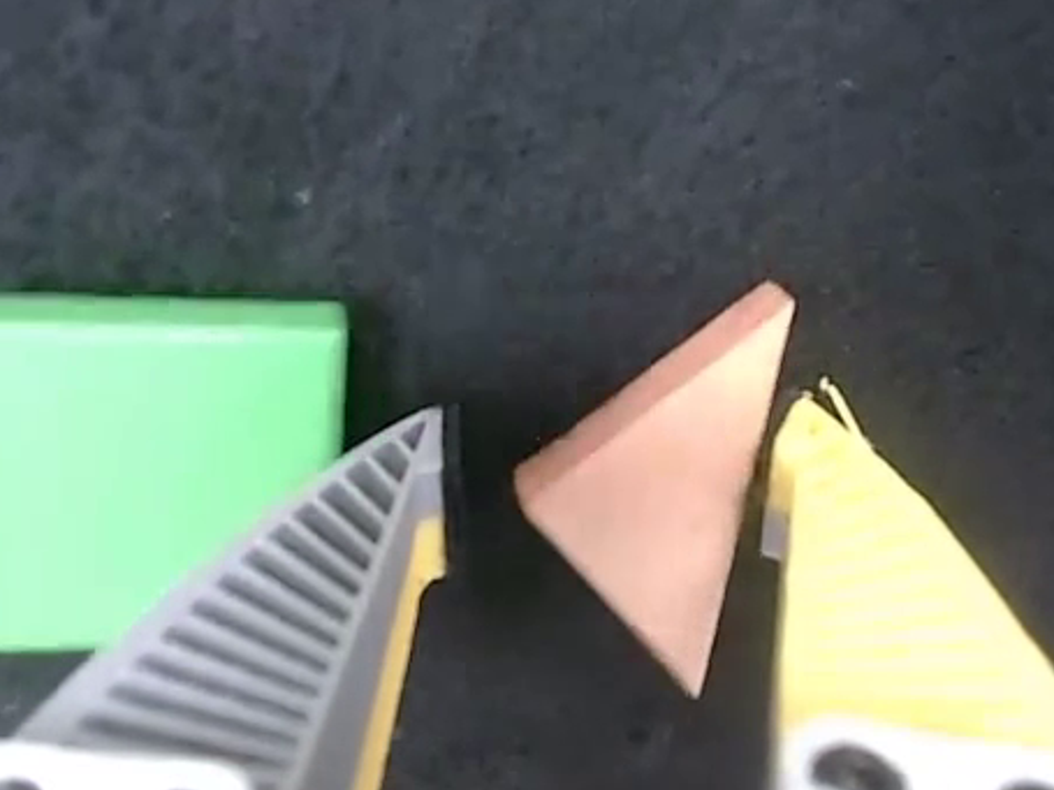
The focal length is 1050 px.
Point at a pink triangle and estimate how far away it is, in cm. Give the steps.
Location: (661, 464)
Opposite edges: (551, 444), (744, 492)
Span in pixels = √((744 - 551)² + (492 - 444)²) = 199 px
Real span ≈ 2.2 cm
Depth = focal length × real span / span in pixels = 1050 × 2.2 / 199 = 11.6 cm
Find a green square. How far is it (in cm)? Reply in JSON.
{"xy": [147, 464], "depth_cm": 10.8}
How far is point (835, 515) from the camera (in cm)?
10.5
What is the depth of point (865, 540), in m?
0.101
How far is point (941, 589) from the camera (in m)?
0.094
